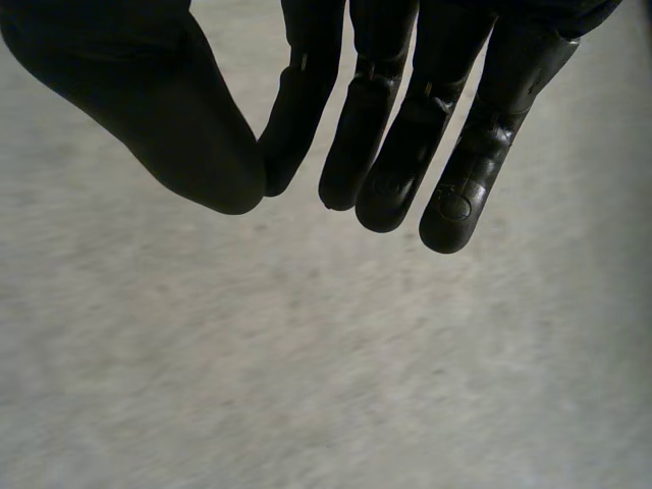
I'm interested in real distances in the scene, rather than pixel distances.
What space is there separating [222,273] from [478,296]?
0.486 meters

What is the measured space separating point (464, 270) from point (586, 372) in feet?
1.471

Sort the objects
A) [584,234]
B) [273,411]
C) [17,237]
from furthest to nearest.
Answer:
[584,234], [273,411], [17,237]

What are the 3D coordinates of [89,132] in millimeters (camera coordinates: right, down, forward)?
(-284, -132, 484)

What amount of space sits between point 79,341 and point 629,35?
1318 millimetres

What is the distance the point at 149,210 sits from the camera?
1.681ft

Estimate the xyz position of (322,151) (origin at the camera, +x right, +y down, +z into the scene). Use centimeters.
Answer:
(0.0, -13.9, 62.2)

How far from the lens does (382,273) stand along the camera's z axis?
2.189ft

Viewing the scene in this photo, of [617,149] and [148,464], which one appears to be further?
[617,149]

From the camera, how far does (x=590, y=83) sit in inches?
36.14

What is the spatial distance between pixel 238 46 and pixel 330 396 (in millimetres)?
537

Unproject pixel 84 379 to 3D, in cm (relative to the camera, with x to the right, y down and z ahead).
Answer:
(-28.6, 16.6, 47.7)

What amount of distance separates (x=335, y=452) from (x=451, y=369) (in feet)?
0.852

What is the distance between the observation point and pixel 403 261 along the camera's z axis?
2.253 feet

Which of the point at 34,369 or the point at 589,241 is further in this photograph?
the point at 589,241

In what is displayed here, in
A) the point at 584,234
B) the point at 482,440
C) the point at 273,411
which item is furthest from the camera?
the point at 584,234

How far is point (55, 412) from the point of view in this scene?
464 millimetres

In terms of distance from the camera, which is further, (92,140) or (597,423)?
(597,423)

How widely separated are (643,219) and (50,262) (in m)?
1.274

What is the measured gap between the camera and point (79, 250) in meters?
0.478

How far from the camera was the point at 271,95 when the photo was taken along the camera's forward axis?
0.588 meters

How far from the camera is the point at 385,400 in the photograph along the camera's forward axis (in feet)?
2.184

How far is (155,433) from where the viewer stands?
0.510 m
